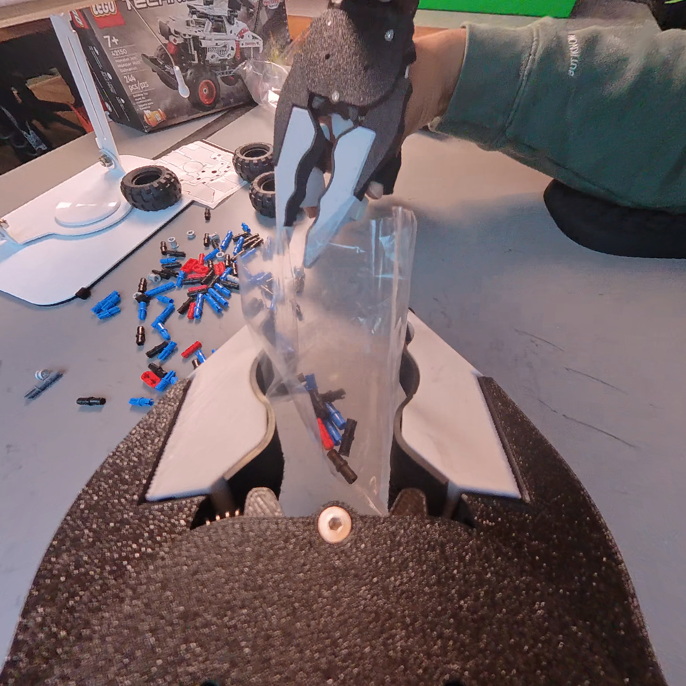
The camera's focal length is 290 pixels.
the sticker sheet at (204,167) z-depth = 14.1 inches.
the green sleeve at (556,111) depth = 9.0 inches.
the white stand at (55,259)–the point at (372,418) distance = 13.5 inches.
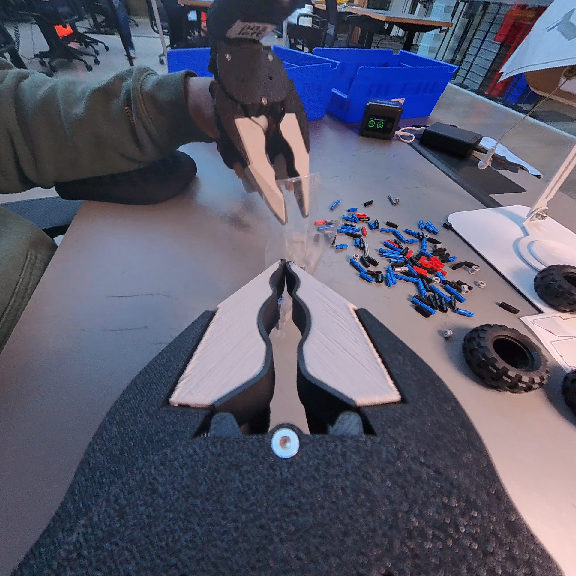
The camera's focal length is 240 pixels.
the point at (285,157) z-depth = 10.3 inches.
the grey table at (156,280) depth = 9.7 inches.
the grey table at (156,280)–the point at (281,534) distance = 9.9 inches.
